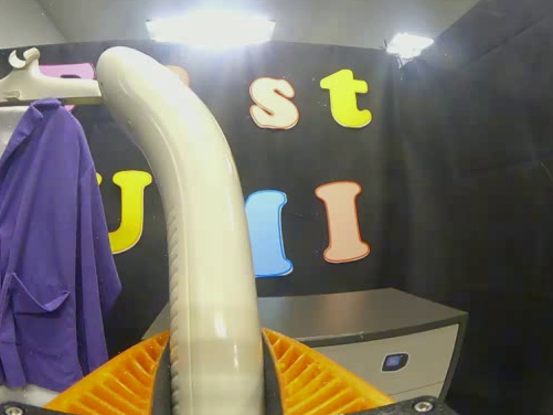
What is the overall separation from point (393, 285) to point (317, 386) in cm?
115.5

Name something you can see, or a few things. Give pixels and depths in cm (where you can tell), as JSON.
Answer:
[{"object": "hanger", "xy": [18, 84]}, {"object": "garment steamer", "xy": [206, 248], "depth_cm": 12.0}, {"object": "purple jacket", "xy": [11, 248], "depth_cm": 45.7}, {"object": "grey cabinet", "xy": [382, 331], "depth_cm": 52.7}]

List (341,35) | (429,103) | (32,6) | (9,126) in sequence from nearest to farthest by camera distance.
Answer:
1. (9,126)
2. (429,103)
3. (32,6)
4. (341,35)

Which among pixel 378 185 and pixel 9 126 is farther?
pixel 378 185

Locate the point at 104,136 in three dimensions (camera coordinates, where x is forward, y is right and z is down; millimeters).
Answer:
(1094, -574, -270)

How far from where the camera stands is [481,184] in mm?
906

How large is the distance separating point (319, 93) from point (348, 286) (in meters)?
0.779

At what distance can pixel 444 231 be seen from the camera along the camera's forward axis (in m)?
1.046

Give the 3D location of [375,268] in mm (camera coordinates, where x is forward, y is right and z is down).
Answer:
(1175, 337, 238)

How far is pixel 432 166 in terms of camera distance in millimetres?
1100

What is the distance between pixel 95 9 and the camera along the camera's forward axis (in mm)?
2369

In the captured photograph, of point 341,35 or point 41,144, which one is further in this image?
point 341,35

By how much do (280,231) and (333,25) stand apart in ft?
8.828

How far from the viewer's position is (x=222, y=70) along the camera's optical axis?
4.049 ft

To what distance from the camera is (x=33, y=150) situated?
1.662 feet

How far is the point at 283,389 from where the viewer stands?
3.57 inches

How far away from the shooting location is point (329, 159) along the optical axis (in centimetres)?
121.3

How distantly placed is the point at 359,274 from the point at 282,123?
63.9cm
